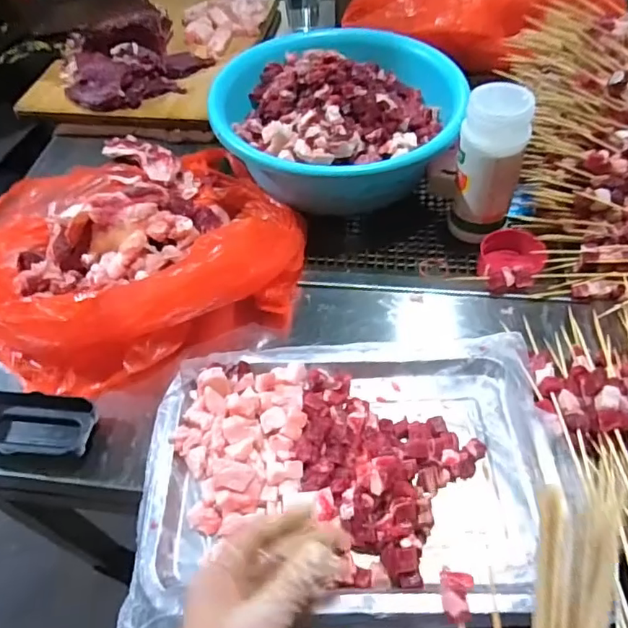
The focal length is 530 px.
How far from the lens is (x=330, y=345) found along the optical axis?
0.485 m

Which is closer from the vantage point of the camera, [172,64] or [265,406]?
[265,406]

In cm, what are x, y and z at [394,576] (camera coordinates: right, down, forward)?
(5.5, 17.8, 35.7)

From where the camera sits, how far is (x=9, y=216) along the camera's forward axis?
578 millimetres

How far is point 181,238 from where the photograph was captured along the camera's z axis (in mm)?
561

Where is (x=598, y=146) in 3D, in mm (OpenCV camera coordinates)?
(271, -159, 500)

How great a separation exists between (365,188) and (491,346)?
22.7 centimetres

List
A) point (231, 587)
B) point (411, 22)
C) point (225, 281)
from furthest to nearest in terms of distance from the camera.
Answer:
point (411, 22) > point (225, 281) > point (231, 587)

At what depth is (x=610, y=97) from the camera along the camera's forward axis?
49.3 cm

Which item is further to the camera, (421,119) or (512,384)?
(421,119)

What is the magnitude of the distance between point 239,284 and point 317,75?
0.908 feet

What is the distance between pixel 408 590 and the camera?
1.181 ft

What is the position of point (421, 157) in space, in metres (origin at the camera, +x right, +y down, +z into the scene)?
(0.119, -0.172, 0.581)

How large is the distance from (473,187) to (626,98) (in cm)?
15.3

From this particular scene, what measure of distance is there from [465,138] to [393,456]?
0.317m

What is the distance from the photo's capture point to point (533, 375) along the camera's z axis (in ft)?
1.443

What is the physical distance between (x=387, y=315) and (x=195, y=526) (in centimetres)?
25.6

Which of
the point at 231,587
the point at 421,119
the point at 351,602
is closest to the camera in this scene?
the point at 231,587

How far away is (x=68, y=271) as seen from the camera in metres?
0.547

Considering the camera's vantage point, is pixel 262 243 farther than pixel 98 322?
Yes

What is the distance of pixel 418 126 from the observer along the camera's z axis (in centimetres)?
61.0

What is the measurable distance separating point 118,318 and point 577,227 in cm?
43.9

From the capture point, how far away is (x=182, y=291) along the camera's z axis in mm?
459
